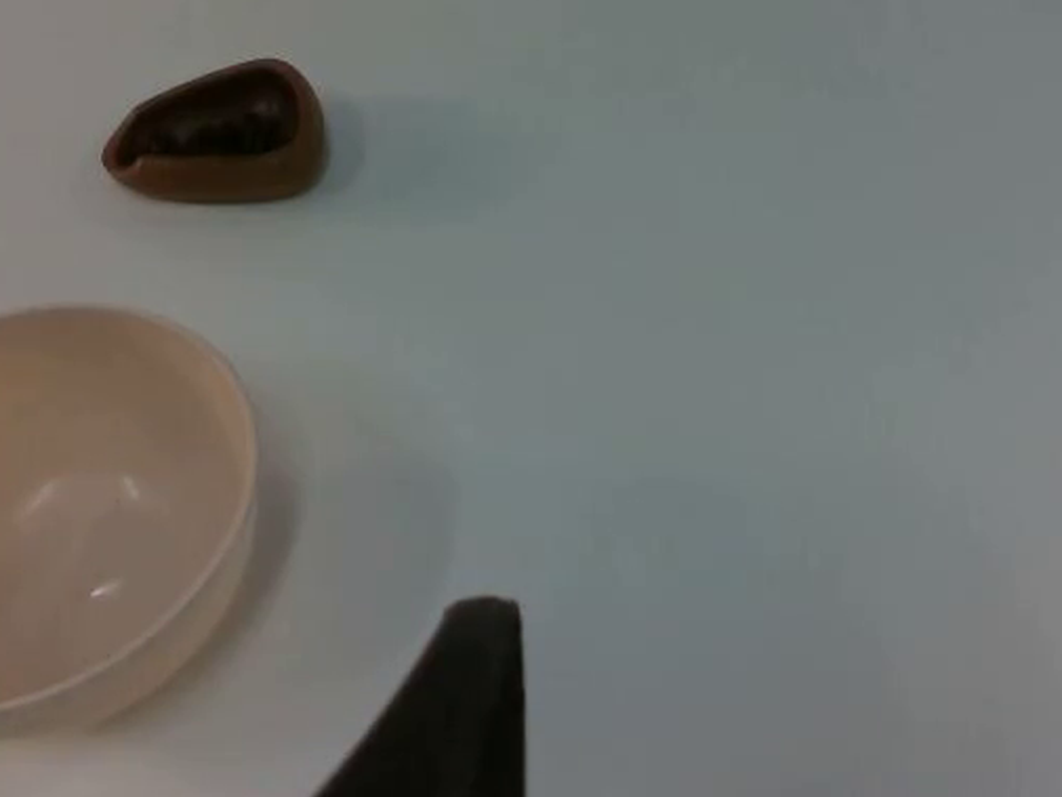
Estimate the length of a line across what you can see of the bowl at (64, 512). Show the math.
Real size ≈ 13.8 cm
Edge pixels: (82, 308), (82, 724)
Size in pixels = 724 - 308 = 416 px
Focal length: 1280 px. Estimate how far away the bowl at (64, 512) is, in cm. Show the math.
Depth = focal length · real size / size in pixels = 1280 · 13.8 / 416 = 42.5 cm
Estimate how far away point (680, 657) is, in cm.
41.6
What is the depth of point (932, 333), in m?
0.501
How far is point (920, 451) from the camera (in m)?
0.465
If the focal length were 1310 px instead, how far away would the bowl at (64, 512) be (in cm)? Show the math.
Depth = focal length · real size / size in pixels = 1310 · 13.8 / 416 = 43.5 cm
